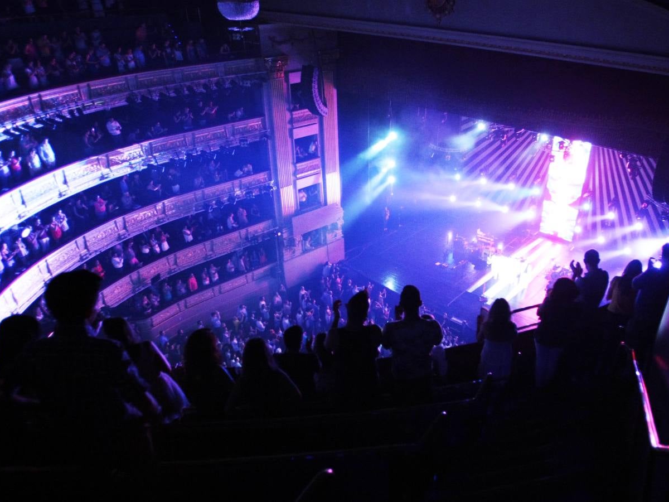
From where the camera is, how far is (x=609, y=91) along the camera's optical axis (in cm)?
1069

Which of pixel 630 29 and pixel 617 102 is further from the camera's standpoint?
pixel 617 102

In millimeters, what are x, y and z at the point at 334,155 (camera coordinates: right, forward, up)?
(11, 19001, 3877)

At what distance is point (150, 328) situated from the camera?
15259 mm

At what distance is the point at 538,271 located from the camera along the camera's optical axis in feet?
63.4

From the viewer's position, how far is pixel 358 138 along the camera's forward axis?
19.3 metres

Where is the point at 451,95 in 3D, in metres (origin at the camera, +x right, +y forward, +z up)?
(3.40, 13.65, 4.53)

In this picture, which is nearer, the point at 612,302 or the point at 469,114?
the point at 612,302

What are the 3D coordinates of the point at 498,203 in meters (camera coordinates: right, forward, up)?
(8.67, 24.89, 2.49)

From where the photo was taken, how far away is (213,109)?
52.2 feet

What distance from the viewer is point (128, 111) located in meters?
14.7

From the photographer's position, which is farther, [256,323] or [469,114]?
[256,323]

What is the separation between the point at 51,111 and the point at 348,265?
12.6m

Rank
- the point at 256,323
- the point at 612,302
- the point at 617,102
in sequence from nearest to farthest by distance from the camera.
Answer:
the point at 612,302 < the point at 617,102 < the point at 256,323

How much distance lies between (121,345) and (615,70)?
1179 centimetres

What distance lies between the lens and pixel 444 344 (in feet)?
51.2

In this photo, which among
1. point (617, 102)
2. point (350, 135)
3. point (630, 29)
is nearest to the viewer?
point (630, 29)

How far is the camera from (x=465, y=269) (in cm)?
1996

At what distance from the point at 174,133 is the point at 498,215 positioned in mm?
16320

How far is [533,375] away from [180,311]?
517 inches

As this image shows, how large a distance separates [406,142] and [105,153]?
45.6ft

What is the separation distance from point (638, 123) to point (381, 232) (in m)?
13.0

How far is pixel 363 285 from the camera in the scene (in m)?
19.1
